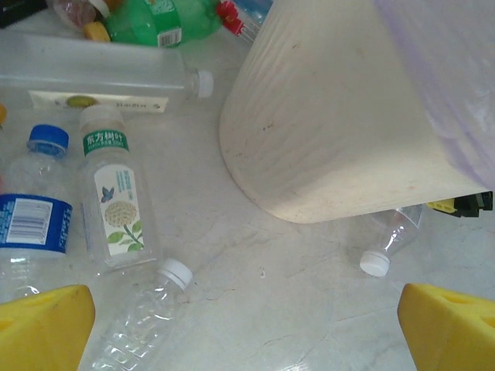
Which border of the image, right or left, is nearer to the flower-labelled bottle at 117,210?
left

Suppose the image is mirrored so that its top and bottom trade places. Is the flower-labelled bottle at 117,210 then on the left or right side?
left

